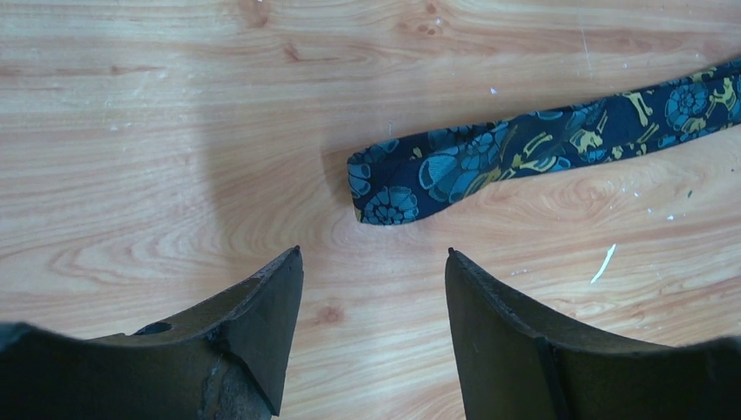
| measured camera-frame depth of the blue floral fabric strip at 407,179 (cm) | 17.0 |
